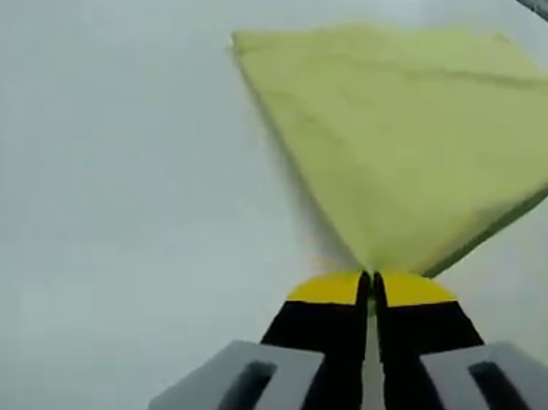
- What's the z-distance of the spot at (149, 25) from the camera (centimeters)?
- 24.8 centimeters
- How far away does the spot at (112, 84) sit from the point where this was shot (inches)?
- 7.9 inches
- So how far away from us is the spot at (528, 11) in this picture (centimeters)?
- 43.6 centimeters
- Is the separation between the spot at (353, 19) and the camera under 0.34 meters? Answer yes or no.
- yes
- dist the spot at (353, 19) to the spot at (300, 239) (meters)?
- 0.247 meters
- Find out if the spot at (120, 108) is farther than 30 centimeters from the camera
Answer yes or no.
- no
